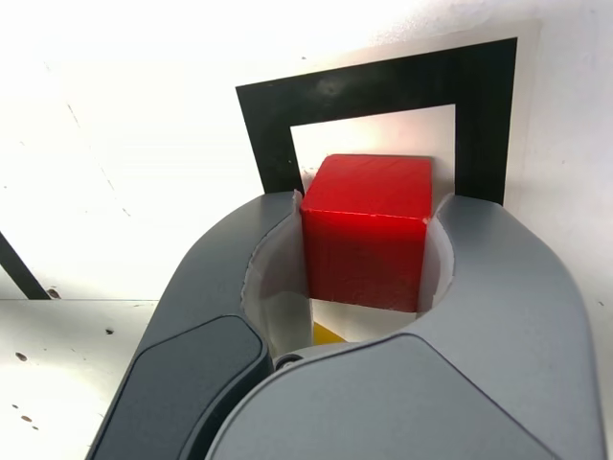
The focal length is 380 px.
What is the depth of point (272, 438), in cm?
5.4
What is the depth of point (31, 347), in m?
0.286
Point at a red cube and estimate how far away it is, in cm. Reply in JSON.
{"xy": [369, 225], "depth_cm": 11.6}
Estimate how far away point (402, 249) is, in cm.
11.6
